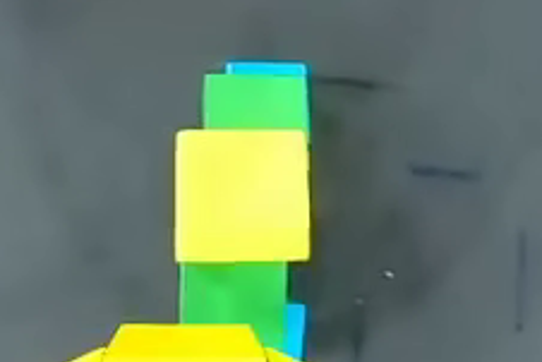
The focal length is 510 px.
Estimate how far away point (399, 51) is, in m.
0.215
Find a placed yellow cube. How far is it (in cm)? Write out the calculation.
Pixel: (243, 178)
Endpoints: (176, 196), (308, 196)
Apparent span = 308 − 176 = 132 px
Actual span ≈ 3.0 cm
Distance = focal length × actual span / apparent span = 510 × 3.0 / 132 = 11.6 cm
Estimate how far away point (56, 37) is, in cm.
21.4
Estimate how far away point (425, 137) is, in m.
0.209
